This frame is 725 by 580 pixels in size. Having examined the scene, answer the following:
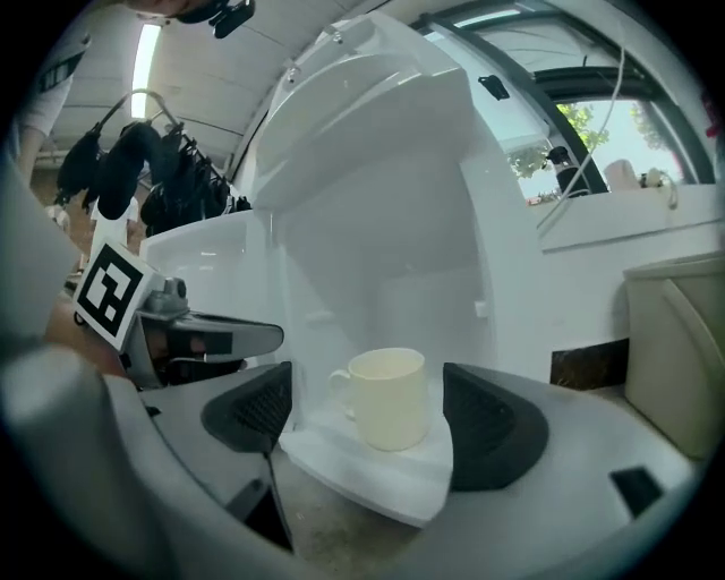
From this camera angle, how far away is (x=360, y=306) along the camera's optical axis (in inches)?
12.70

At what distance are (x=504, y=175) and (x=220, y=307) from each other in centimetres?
38.4

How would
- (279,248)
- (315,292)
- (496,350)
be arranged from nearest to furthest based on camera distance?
(496,350)
(279,248)
(315,292)

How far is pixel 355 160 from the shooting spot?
150 mm

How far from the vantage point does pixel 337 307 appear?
11.25 inches

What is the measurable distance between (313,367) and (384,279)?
0.649 ft

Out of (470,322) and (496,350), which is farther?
(470,322)

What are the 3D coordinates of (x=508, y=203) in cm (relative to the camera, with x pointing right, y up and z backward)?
(9.8, 5.6, -9.0)

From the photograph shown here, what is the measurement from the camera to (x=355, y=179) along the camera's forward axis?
6.46 inches

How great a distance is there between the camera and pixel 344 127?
120 millimetres

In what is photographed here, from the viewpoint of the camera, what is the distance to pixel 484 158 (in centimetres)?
9.5

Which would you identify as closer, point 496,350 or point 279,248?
point 496,350

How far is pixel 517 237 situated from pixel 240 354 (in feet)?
0.765

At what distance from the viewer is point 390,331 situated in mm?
322

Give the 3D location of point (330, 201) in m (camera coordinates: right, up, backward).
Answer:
(-0.041, 0.100, -0.191)

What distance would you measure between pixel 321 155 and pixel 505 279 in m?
0.196

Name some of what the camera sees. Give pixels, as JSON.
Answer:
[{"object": "white ledge", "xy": [374, 476]}, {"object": "cup", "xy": [389, 397]}]

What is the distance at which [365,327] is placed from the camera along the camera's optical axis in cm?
32.3
